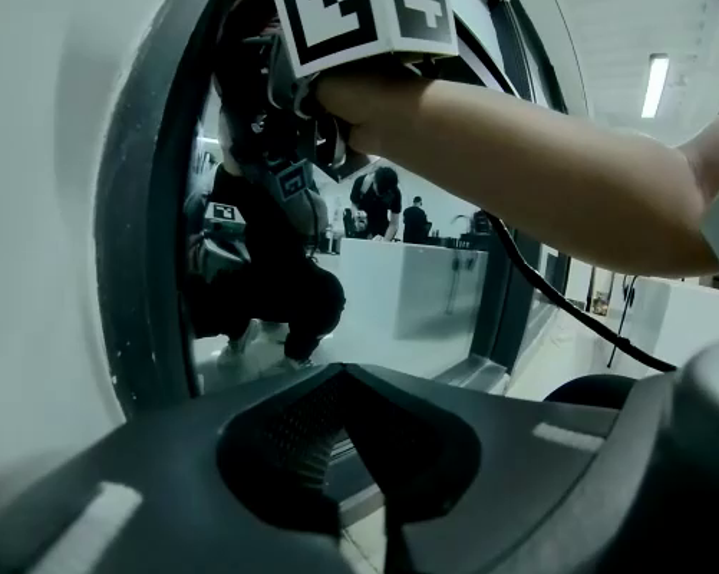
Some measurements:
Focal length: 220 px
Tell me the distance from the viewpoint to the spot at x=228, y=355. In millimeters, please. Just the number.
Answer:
901
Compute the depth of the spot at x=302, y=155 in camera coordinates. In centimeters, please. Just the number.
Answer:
17.2
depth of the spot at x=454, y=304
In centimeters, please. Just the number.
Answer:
168.6
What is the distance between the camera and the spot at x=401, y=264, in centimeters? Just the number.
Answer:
122.2
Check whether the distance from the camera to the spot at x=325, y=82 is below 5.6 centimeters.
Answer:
no
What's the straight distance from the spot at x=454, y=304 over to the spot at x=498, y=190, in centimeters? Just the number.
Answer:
173.1
